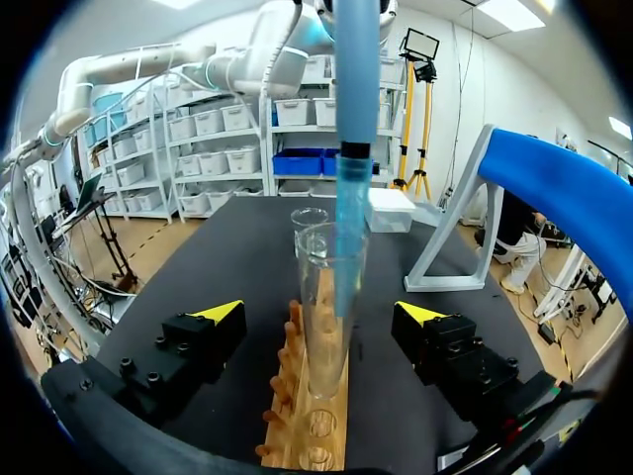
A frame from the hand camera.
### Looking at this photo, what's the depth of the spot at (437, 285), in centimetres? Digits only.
29.9

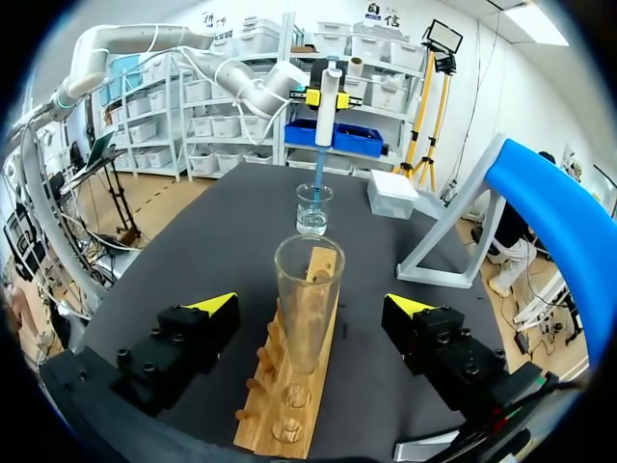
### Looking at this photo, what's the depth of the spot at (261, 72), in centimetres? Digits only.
136.2

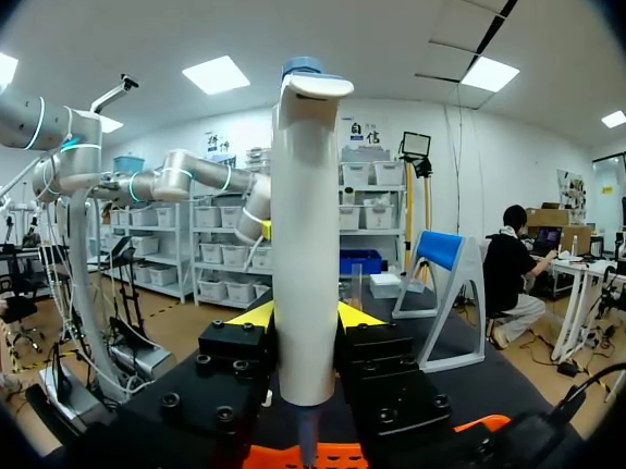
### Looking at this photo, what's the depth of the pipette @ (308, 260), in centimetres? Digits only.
8.3

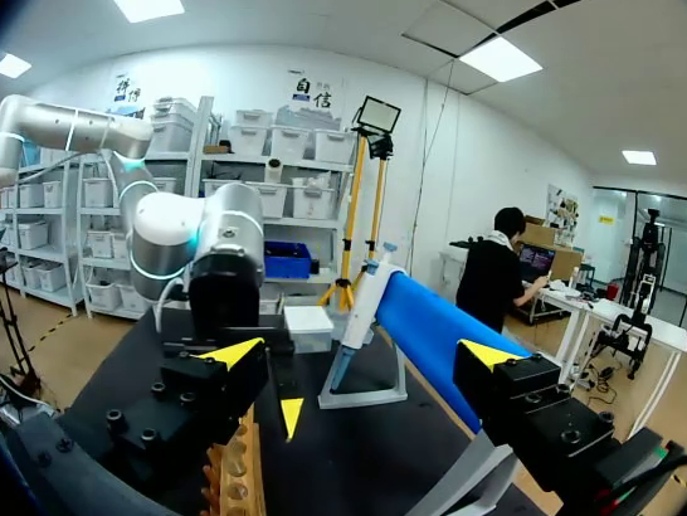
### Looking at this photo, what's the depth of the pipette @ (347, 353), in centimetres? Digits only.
34.0

